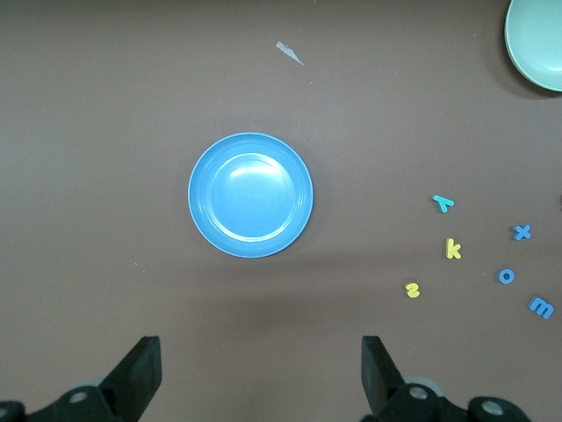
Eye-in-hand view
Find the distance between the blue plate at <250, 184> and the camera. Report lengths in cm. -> The blue plate at <250, 184> sits about 55.5 cm away.
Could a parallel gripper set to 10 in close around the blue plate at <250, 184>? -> yes
